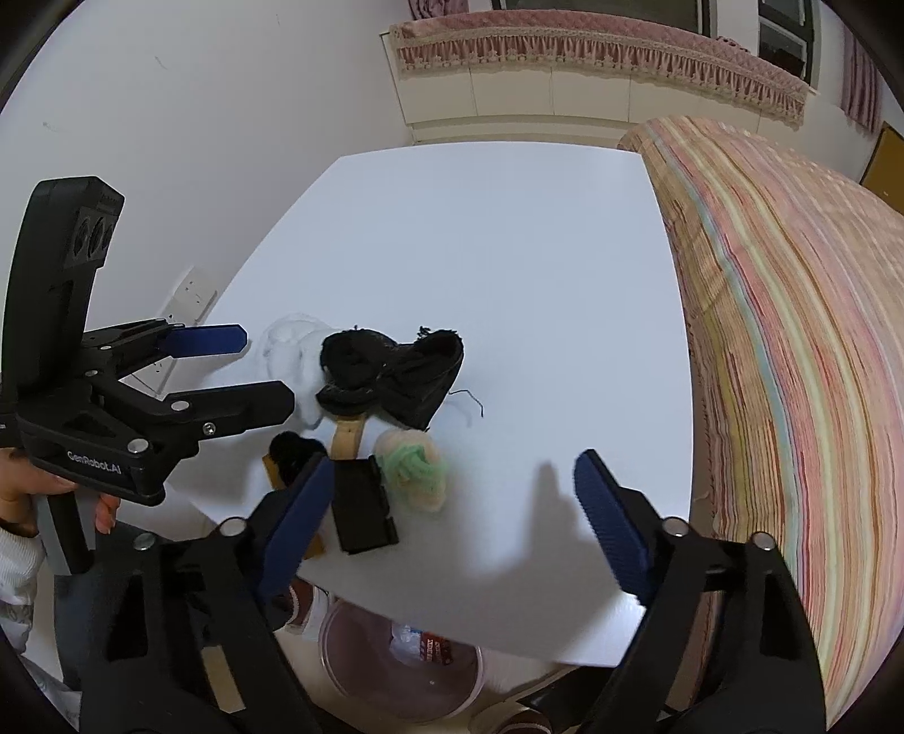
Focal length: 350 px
If someone slid the black rag over to the black box at column 362, row 509, would it travel up or down in the frame? Format: JSON

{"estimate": "down"}

From this view, does the green-and-cream yarn ball appear wider than 1.3 centimeters? Format: JSON

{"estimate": true}

Express, in the camera's frame, the shift needed to bring the green-and-cream yarn ball at column 416, row 472 to the location of the black box at column 362, row 509: left/right, up/down, forward/back. Answer in centimetres. Count right and down and forward as positive. Format: JSON

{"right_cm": -2.4, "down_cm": 1.8, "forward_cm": 0.3}

